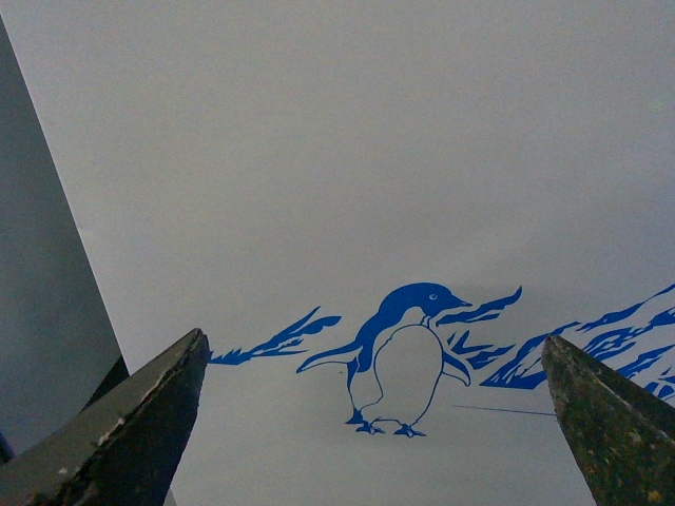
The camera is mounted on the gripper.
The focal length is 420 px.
to reach the penguin graphic the gripper should move how much each direction in its frame

right 1.0 inches, down 4.3 inches, forward 4.4 inches

